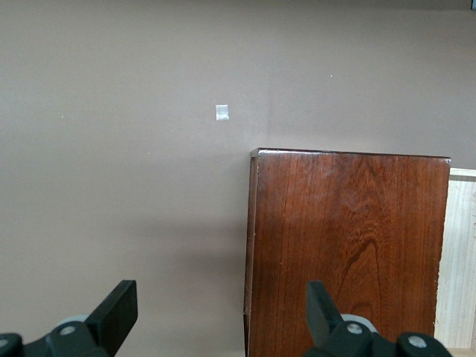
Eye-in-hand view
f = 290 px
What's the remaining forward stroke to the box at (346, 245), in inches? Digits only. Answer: 8.5
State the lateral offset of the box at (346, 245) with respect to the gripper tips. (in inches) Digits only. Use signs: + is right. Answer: +5.9
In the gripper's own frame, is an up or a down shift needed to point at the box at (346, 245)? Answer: down
